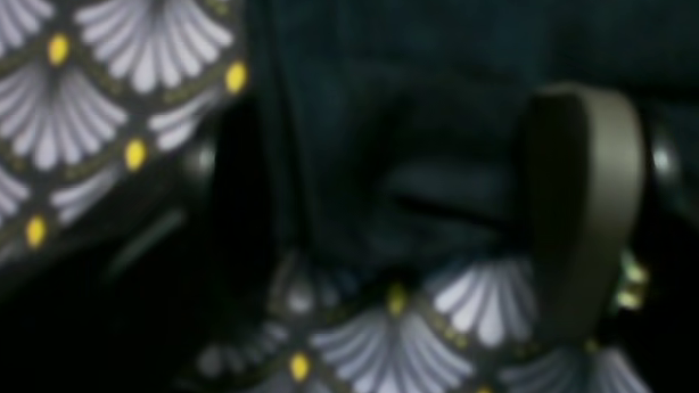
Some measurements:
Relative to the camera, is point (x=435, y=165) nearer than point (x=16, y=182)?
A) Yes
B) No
A)
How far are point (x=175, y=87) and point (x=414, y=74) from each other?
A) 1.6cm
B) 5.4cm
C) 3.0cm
B)
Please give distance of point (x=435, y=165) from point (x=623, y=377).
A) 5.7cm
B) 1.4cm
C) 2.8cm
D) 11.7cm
A)
